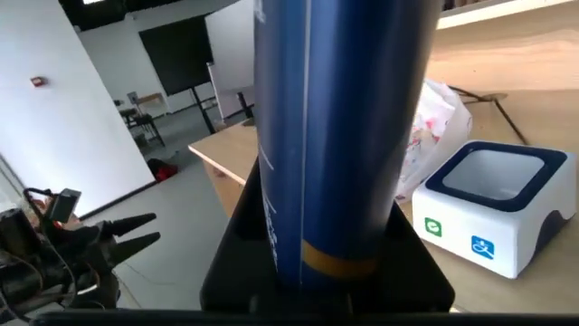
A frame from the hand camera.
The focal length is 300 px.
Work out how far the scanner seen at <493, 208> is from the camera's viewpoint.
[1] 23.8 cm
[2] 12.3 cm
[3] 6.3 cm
1
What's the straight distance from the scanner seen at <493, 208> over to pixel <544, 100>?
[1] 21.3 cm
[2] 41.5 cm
2
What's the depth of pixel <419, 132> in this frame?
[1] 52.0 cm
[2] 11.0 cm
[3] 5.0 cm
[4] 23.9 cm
1
